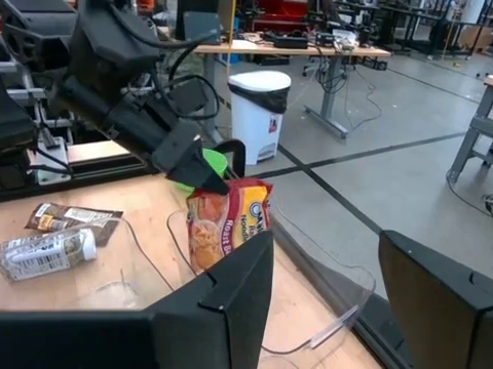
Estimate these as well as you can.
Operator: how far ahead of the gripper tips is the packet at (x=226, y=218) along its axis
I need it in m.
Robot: 0.281 m or so.
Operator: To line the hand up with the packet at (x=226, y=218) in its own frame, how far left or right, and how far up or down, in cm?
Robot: The gripper should go 9.5 cm to the left and 12.9 cm down.
